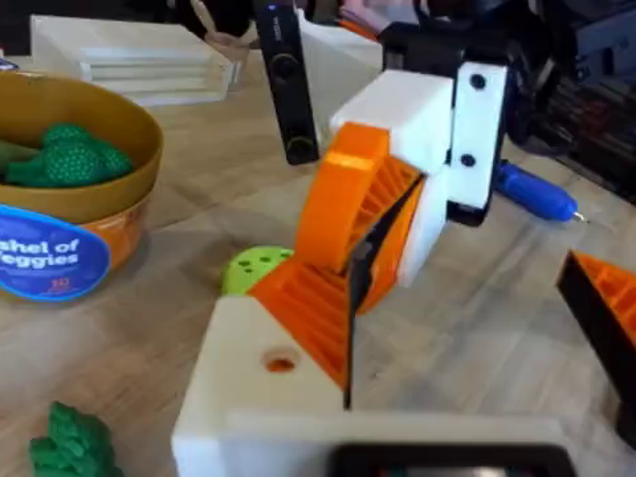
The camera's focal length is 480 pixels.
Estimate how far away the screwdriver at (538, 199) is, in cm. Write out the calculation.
Actual span ≈ 4.7 cm
Edges: (533, 212), (548, 181)
Span in pixels = √((548 − 533)² + (212 − 181)²) = 34 px
Depth = focal length × actual span ÷ span in pixels = 480 × 4.7 ÷ 34 = 66.4 cm
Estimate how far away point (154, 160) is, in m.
0.296
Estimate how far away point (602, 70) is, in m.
0.281
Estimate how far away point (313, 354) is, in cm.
10.4
